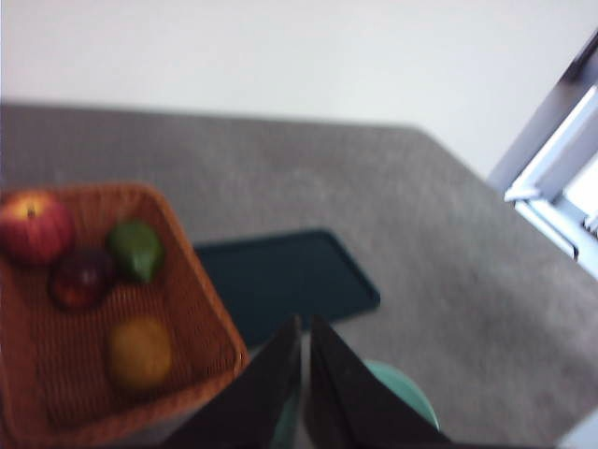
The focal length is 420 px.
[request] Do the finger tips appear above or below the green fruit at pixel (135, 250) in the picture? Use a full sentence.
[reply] The finger tips appear below the green fruit at pixel (135, 250) in the picture.
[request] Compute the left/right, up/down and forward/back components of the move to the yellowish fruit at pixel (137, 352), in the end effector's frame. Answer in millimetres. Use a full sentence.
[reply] It's 147 millimetres to the left, 163 millimetres down and 204 millimetres forward in the gripper's frame.
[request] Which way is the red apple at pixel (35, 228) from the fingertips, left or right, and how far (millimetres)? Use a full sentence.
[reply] To be in line with the red apple at pixel (35, 228), the fingertips should slide 259 millimetres to the left.
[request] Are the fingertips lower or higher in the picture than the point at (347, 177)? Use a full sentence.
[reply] In the picture, the fingertips appear lower than the point at (347, 177).
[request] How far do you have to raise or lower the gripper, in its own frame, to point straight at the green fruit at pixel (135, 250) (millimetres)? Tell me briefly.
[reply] Move 112 millimetres down.
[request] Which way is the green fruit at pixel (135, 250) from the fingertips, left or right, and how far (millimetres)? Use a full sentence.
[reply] To be in line with the green fruit at pixel (135, 250), the fingertips should slide 181 millimetres to the left.
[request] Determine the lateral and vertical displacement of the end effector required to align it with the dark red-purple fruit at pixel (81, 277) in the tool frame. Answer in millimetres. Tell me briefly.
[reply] Move 212 millimetres to the left and 116 millimetres down.
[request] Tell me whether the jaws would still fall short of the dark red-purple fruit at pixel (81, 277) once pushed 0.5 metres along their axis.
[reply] no
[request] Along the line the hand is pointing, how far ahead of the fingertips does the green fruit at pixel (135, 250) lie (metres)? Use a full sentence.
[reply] The fingertips would come level with the green fruit at pixel (135, 250) after a forward move of 0.307 metres.
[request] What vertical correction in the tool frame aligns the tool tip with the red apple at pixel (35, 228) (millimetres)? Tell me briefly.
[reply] The gripper should go 75 millimetres down.
